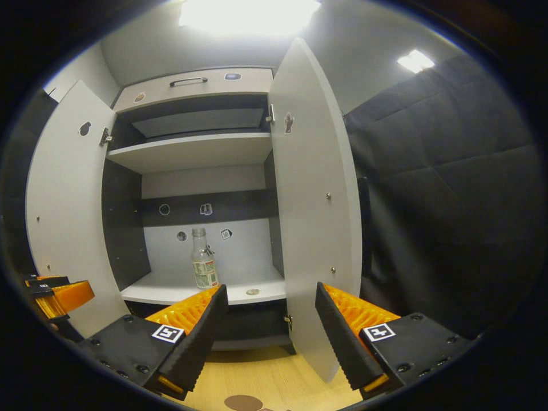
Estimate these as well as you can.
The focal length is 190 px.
What's the range from the camera to the spot at pixel (x=132, y=154) (centimeters)? Digits only.
Answer: 37.7
depth of the spot at pixel (x=165, y=122)
Measure in centimeters. Digits only.
Answer: 47.7
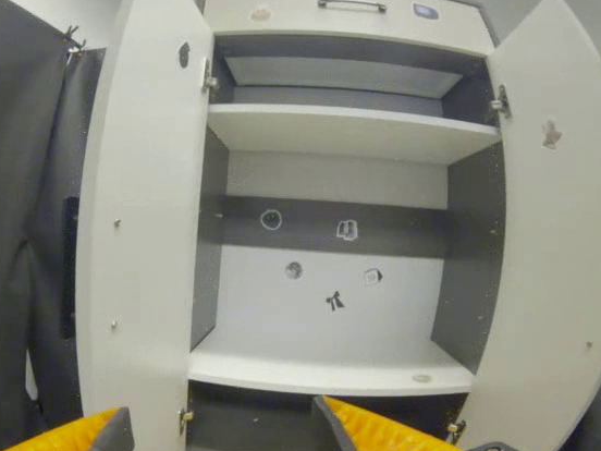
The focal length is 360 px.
What's the range from the camera to the spot at pixel (x=151, y=442) (centimeters)? Digits only.
Answer: 35.3
depth of the spot at pixel (x=47, y=316)
Measure in centimeters. Digits only.
Answer: 86.4
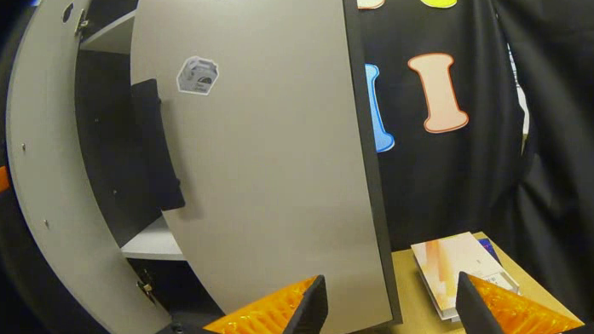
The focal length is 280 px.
What's the range from the camera to the spot at pixel (x=160, y=191) (centimeters)? Digits only.
Answer: 25.4
depth of the spot at pixel (x=568, y=48)
Measure in centimeters. Digits only.
Answer: 41.8
